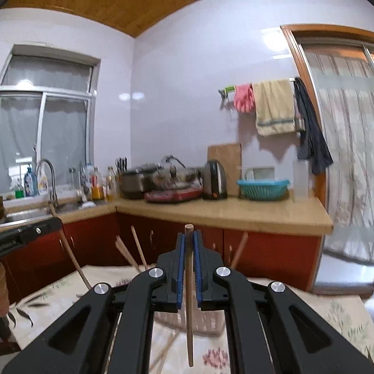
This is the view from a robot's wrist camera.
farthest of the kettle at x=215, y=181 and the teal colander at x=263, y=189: The kettle.
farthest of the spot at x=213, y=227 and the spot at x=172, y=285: The spot at x=213, y=227.
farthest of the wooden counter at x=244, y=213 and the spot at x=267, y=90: The spot at x=267, y=90.
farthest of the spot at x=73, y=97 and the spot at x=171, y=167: The spot at x=73, y=97.
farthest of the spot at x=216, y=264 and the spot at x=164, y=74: The spot at x=164, y=74.
